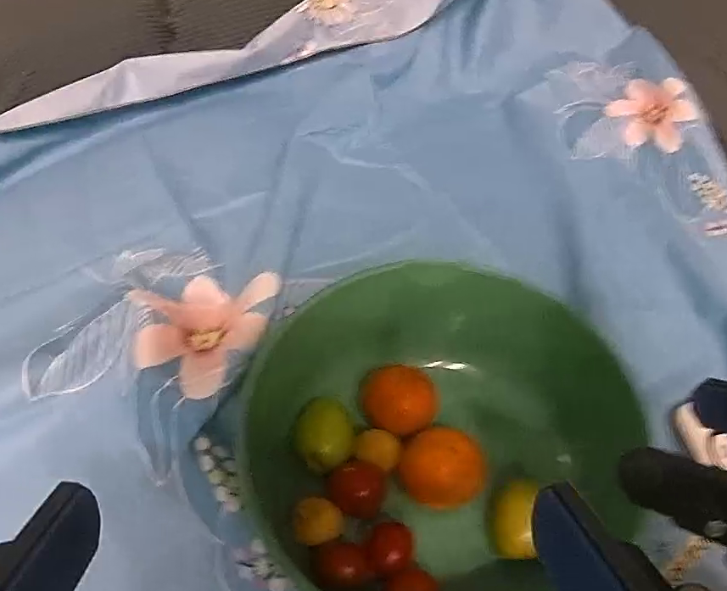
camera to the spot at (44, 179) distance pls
42.8 centimeters.
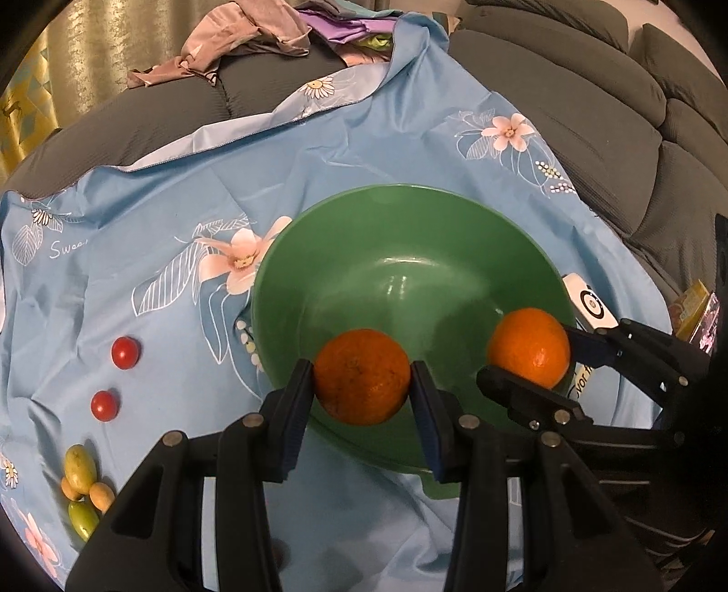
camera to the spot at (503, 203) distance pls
37.6 centimeters.
